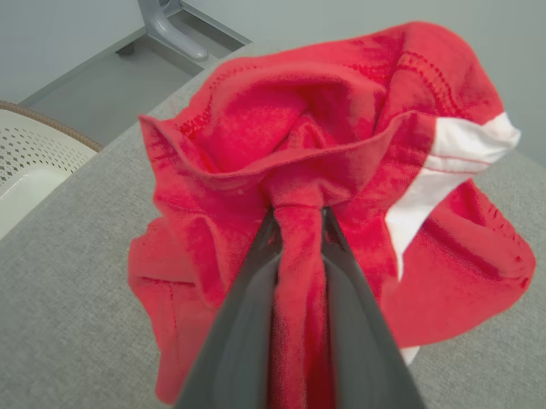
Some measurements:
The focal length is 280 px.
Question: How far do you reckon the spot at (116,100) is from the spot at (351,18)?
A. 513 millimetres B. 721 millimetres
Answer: A

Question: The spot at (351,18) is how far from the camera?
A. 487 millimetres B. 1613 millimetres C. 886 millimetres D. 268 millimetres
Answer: A

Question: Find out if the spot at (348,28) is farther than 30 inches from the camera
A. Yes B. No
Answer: B

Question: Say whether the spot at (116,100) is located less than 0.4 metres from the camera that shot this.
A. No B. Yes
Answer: A

